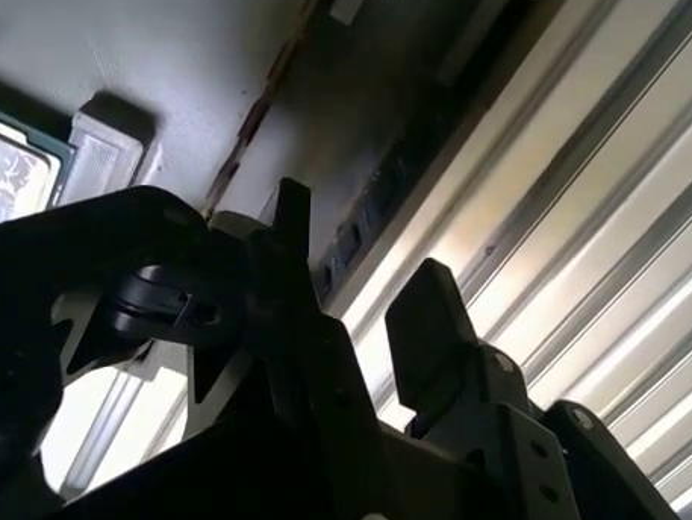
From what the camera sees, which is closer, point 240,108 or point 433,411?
point 433,411

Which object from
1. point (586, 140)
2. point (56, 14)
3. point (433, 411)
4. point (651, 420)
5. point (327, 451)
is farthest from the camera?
point (651, 420)

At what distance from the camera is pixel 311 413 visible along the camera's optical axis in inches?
2.99

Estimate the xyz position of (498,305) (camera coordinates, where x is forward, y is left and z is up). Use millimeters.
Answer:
(195, -49, -15)

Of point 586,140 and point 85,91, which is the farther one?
point 586,140

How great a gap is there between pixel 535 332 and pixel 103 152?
14.4 centimetres

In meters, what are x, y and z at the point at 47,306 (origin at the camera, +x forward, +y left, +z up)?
(0.077, 0.039, -0.006)

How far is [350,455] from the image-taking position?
0.235ft

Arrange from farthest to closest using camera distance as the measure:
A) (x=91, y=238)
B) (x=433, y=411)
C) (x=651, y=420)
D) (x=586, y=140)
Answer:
(x=651, y=420) → (x=586, y=140) → (x=433, y=411) → (x=91, y=238)

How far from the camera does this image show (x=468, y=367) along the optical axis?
11.7 centimetres

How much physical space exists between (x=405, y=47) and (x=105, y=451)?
0.584ft

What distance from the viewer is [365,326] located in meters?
0.20

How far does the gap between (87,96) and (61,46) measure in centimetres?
1.3

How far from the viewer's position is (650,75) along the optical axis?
0.525 ft

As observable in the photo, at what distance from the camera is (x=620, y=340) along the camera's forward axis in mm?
204

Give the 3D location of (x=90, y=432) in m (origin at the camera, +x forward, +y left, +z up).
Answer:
(0.216, 0.094, -0.064)

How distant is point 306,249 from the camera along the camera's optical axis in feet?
0.40

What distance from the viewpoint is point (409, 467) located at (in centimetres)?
8.3

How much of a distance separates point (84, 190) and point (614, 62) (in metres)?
0.14

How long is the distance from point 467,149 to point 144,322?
106 millimetres

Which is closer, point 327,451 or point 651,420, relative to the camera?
point 327,451

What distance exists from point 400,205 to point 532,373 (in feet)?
0.31

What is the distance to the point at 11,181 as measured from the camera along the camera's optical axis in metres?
0.15
